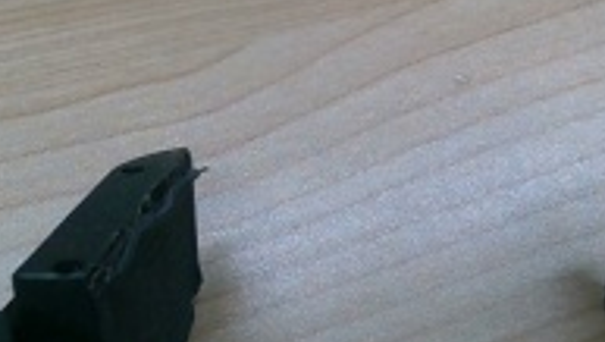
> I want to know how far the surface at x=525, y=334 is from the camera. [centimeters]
Looks like 10.2 cm.
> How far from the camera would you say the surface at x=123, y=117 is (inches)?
Roughly 4.9 in.
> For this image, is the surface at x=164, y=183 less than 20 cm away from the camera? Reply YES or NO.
YES
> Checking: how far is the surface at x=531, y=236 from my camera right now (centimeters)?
Looks like 11.0 cm.
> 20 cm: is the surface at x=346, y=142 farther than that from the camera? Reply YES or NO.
NO
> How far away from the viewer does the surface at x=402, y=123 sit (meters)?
Roughly 0.121 m.
